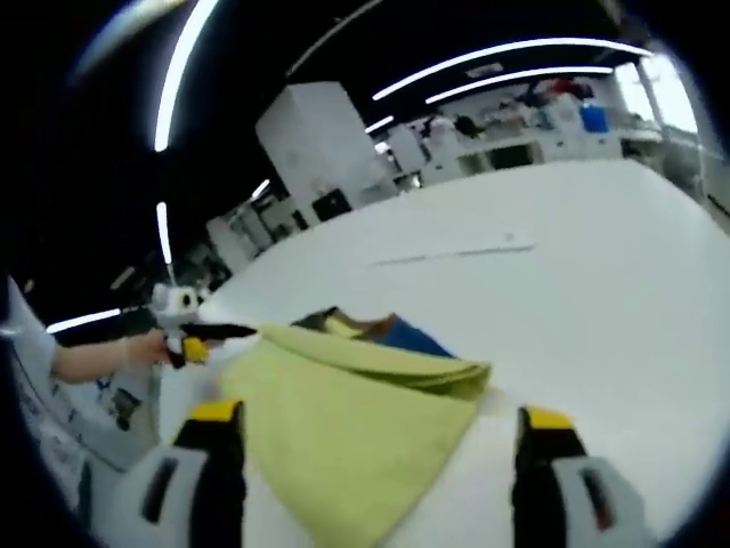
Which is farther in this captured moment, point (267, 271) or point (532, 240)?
point (267, 271)

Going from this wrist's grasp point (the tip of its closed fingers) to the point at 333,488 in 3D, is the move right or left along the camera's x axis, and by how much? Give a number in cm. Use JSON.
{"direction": "left", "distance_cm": 4.4}

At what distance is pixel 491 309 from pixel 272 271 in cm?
88.1

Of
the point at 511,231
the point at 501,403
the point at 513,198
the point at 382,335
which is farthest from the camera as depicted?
the point at 513,198

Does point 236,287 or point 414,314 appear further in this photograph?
point 236,287

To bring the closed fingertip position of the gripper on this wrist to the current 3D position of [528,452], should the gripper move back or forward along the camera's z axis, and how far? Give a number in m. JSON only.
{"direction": "back", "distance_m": 0.067}

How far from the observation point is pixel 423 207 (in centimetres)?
66.6

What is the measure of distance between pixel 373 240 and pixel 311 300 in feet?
0.78

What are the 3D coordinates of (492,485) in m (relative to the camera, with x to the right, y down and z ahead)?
(0.069, 0.114, 0.097)

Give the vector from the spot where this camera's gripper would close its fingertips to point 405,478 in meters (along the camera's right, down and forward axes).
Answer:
(0.008, 0.067, -0.002)

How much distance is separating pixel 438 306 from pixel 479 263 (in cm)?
9.4

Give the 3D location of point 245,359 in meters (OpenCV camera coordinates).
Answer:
(-0.233, 0.114, 0.371)

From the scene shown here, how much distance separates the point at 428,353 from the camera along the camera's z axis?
0.686 feet

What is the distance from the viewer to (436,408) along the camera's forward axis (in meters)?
0.16

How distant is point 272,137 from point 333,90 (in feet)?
3.58

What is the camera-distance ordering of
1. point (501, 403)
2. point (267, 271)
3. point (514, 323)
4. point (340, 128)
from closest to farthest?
point (501, 403) → point (514, 323) → point (267, 271) → point (340, 128)

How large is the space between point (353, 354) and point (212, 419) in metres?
0.18

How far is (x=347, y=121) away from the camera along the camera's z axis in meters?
2.63

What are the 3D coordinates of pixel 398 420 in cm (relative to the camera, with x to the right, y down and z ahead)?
(1.7, 9.8, 16.8)

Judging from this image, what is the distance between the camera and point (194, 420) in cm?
6.2

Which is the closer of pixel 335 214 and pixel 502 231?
pixel 502 231

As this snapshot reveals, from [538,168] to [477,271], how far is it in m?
0.61

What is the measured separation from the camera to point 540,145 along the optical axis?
1.36 meters

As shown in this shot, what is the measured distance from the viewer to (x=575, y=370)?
125 millimetres

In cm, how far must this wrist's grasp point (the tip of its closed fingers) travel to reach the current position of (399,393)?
6.8

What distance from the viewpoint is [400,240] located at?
1.647 feet

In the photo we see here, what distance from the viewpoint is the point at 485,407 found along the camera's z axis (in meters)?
0.15
